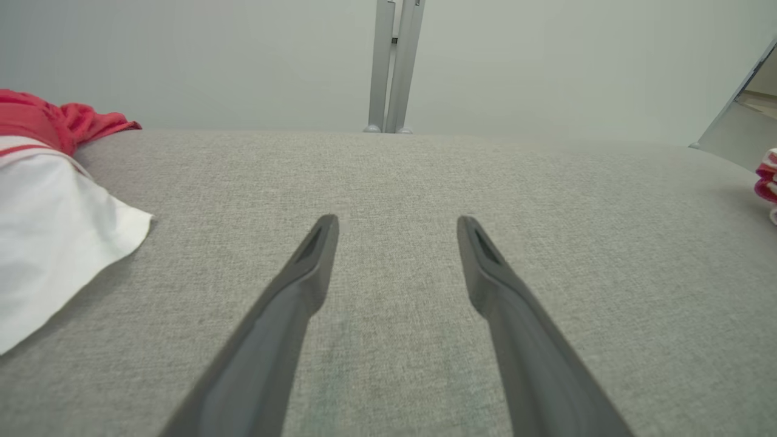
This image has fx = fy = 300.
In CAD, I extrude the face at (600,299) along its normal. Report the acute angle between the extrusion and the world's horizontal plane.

About 90 deg

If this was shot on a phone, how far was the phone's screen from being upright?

About 41 deg

